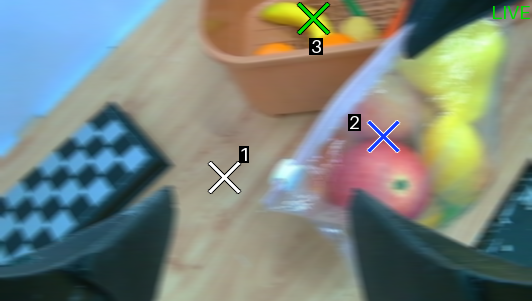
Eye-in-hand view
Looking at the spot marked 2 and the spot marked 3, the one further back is the spot marked 3.
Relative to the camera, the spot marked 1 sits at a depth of 52.0 cm.
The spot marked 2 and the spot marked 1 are 30.6 cm apart.
